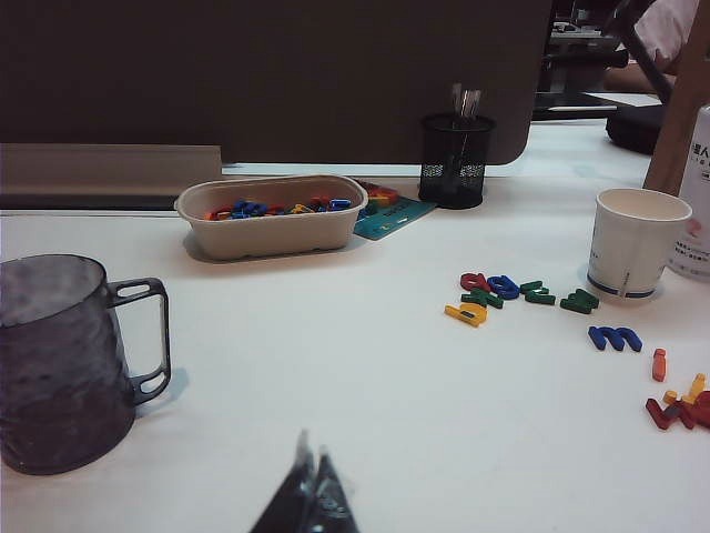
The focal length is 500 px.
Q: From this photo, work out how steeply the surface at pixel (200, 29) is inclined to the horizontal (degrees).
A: 88
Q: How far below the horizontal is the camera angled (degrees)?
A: 29
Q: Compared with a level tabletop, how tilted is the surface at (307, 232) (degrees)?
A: 72
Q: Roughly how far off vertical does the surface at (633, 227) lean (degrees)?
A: 11
